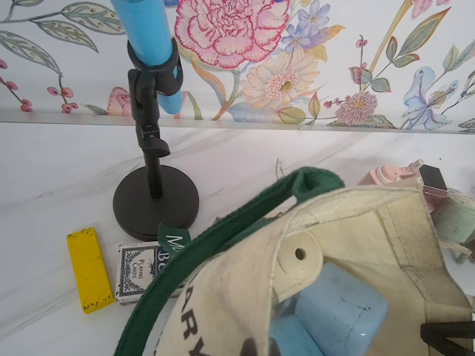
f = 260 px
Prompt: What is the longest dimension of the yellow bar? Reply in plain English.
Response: The estimated length of the yellow bar is 9.2 cm.

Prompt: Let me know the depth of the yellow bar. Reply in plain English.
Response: Relative to the camera, the yellow bar sits at a depth of 29.2 cm.

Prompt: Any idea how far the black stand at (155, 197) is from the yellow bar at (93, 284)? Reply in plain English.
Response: Measured in 3D, the distance from the black stand at (155, 197) to the yellow bar at (93, 284) is 11.8 cm.

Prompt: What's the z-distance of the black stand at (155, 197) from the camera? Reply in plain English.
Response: The black stand at (155, 197) is at a depth of 34.7 cm.

